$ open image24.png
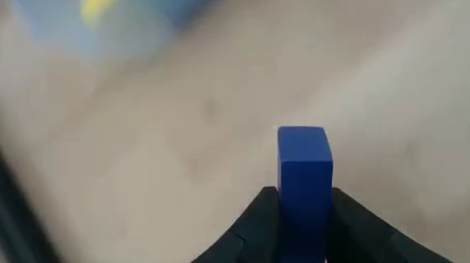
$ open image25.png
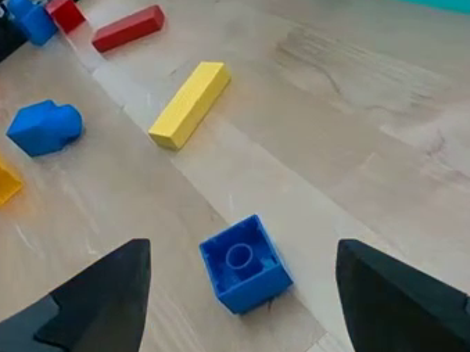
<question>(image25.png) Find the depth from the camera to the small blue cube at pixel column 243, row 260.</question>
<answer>211 millimeters</answer>
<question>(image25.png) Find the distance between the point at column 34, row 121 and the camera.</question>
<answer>355 millimeters</answer>
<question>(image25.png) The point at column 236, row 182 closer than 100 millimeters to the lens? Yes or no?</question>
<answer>no</answer>
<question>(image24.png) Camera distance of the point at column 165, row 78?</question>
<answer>223 millimeters</answer>
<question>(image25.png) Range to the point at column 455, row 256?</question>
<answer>190 millimeters</answer>
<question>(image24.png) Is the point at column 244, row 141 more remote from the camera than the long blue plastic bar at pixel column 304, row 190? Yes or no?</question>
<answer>yes</answer>
